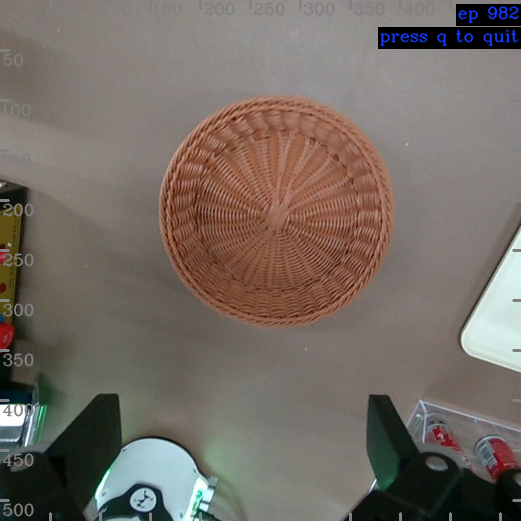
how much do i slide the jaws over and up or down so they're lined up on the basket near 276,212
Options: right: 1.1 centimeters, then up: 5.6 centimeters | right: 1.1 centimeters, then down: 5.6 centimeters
right: 1.1 centimeters, then up: 5.6 centimeters
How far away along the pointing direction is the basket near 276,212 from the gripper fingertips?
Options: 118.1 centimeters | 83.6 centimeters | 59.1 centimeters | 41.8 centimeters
41.8 centimeters
